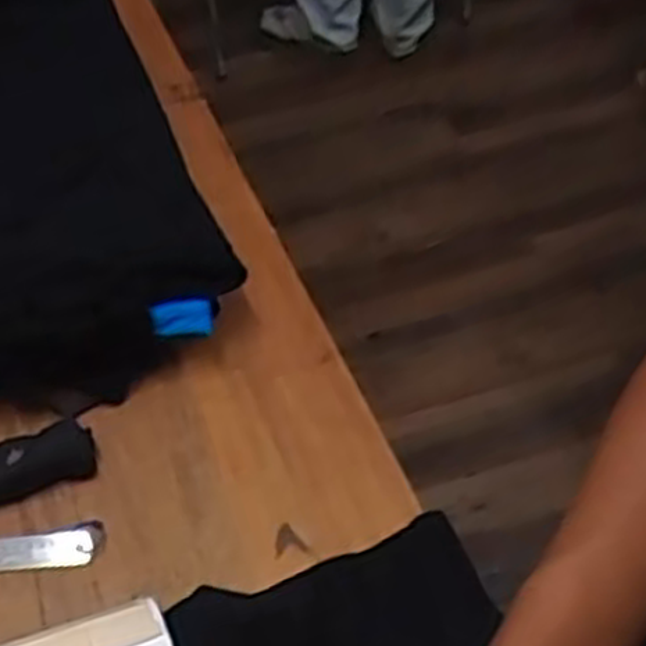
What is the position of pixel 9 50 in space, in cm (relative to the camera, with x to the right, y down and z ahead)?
(-34.7, -30.0, 115.6)

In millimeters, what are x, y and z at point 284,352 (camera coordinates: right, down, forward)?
(-35, 26, 930)

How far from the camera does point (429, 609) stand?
0.753 metres

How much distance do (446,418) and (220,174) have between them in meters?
0.875

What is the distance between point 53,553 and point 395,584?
10.42 inches

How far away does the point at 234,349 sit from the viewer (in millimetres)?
927

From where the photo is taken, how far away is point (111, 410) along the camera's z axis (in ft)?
2.835

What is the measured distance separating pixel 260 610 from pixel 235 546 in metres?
0.082

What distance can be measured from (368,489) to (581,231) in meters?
1.452

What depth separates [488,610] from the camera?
754 millimetres

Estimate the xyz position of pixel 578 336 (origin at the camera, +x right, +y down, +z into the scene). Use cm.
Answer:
(46.6, 3.0, 199.0)

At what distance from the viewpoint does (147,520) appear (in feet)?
2.672

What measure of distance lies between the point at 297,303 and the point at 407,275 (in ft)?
3.716

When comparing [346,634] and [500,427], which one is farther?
[500,427]

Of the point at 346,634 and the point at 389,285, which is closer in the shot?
the point at 346,634

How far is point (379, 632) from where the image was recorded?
0.743m

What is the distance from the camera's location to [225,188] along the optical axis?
3.561ft

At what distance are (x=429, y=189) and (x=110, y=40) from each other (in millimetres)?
1132

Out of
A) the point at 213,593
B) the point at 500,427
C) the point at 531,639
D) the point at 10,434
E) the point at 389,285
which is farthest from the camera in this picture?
the point at 389,285

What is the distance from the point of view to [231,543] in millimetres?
808

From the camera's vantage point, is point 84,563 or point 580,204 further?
point 580,204

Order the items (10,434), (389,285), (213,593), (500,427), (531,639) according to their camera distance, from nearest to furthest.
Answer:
1. (531,639)
2. (213,593)
3. (10,434)
4. (500,427)
5. (389,285)

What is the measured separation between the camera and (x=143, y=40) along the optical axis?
1.240 meters
